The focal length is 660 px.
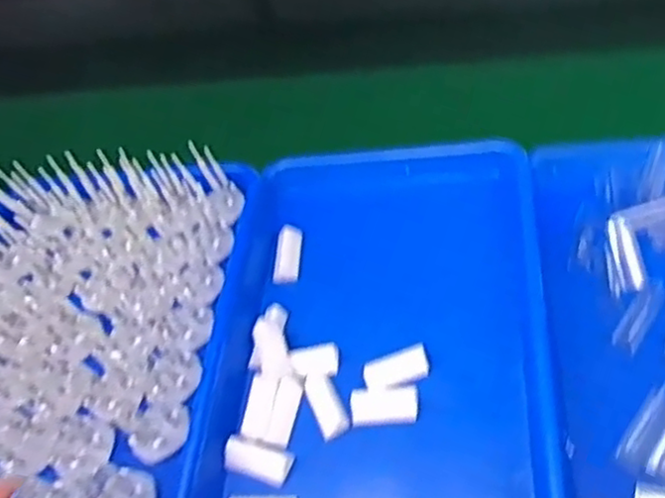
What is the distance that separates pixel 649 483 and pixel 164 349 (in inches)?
14.27

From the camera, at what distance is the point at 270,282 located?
584 millimetres

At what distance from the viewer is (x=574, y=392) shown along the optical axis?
465mm

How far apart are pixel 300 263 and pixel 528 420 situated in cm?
23.3

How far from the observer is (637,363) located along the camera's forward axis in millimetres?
461

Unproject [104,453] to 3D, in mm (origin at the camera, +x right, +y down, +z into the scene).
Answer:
(-151, 138, 524)

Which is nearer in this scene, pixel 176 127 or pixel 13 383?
pixel 13 383

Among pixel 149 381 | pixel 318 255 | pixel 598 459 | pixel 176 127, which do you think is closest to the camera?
pixel 598 459

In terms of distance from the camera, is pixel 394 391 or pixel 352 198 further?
pixel 352 198

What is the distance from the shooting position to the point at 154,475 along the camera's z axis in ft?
1.666

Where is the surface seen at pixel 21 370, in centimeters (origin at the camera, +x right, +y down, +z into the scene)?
(-22.8, 8.7, 57.5)

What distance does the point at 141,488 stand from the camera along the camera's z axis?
0.493m

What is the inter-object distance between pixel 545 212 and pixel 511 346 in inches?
4.76

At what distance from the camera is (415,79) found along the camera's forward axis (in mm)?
922

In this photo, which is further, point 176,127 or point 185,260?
point 176,127

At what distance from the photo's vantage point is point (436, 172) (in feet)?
1.948

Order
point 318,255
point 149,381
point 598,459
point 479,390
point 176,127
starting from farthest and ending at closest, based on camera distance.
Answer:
point 176,127 → point 318,255 → point 149,381 → point 479,390 → point 598,459

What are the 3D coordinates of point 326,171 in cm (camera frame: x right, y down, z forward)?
(-0.3, -7.3, 61.8)

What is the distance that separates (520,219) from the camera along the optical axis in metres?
0.536

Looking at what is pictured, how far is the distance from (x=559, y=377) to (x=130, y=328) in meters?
0.333

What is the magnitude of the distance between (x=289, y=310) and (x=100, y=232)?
194 millimetres

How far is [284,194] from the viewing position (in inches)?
24.22

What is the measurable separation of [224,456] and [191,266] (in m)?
0.158
